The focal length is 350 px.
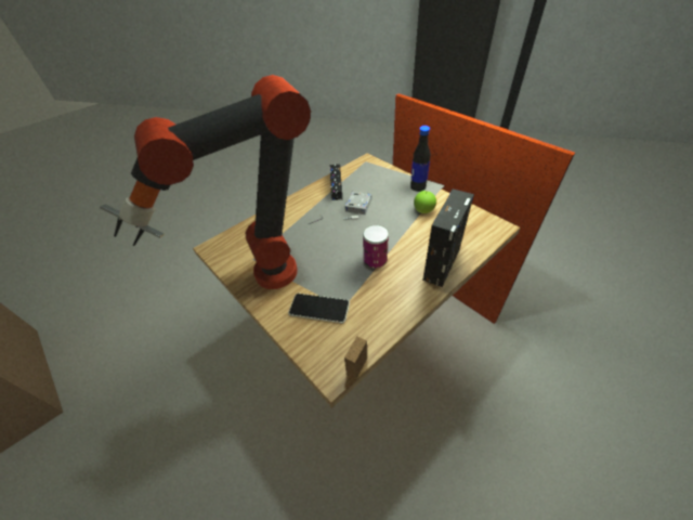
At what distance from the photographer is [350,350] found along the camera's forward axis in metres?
0.763

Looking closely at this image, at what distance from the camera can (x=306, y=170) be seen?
2.833 meters

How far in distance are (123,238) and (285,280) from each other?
6.383 feet

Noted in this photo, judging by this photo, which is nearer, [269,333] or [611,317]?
[269,333]

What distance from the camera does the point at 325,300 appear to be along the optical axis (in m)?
0.956

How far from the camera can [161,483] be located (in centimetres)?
134.9

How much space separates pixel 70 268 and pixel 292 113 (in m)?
2.260

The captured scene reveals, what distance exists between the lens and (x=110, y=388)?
5.351ft

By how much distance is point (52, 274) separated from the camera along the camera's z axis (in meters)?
2.172

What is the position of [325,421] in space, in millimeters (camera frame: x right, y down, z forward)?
(-90, 691, 1473)

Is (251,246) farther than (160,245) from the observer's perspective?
No

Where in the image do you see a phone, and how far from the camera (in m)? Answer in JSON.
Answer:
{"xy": [319, 308], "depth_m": 0.939}

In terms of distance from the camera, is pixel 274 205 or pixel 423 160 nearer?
pixel 274 205

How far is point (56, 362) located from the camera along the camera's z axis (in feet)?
5.716

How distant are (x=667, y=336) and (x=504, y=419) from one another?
0.956 metres

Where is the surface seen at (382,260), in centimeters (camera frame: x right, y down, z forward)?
(10.7, 0.2, 101.8)

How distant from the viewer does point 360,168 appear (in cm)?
141.9

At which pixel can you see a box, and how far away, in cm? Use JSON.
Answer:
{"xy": [358, 203], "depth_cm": 121.6}

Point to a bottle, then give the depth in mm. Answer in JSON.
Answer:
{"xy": [420, 161], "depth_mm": 1199}

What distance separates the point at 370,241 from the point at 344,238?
0.616ft
